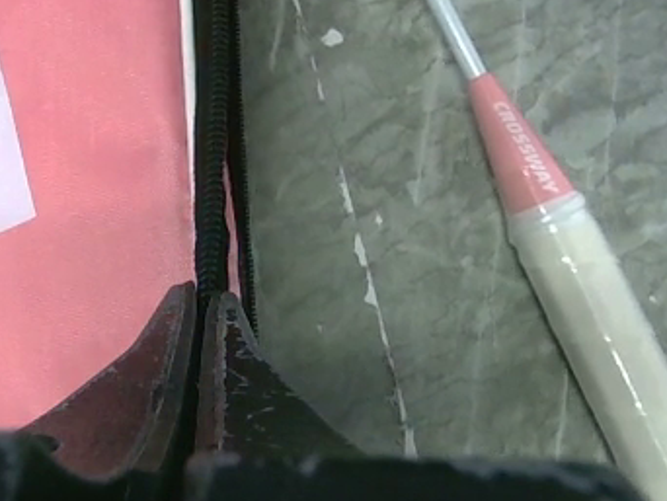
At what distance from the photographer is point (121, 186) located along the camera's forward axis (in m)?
0.191

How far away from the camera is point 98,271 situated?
187 mm

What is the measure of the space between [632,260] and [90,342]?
17.9cm

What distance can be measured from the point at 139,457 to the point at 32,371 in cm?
12.7

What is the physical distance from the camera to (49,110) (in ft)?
0.626

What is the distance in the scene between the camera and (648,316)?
0.868 ft

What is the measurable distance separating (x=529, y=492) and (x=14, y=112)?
186 millimetres

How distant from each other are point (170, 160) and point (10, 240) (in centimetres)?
4.5

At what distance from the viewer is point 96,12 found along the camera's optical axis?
19.8 cm

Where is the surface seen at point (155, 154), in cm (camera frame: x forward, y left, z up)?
(19.3, 4.6, 2.5)

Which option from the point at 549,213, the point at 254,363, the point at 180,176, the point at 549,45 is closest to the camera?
the point at 254,363

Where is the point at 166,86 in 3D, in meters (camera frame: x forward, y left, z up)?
(0.196, 0.044, 0.043)

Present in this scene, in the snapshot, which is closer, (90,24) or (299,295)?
(90,24)

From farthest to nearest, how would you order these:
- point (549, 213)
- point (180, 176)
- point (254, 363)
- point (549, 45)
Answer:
point (549, 45) > point (549, 213) > point (180, 176) > point (254, 363)

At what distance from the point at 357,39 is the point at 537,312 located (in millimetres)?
106

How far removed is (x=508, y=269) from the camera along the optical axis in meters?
0.255

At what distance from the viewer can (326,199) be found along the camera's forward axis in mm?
242

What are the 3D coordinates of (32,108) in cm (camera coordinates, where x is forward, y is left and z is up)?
(19.0, 7.9, 3.7)

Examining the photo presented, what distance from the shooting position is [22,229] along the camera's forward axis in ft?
0.610

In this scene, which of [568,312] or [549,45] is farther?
[549,45]

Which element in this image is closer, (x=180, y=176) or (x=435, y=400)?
(x=180, y=176)

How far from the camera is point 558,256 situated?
0.786 ft

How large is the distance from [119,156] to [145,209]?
0.015m
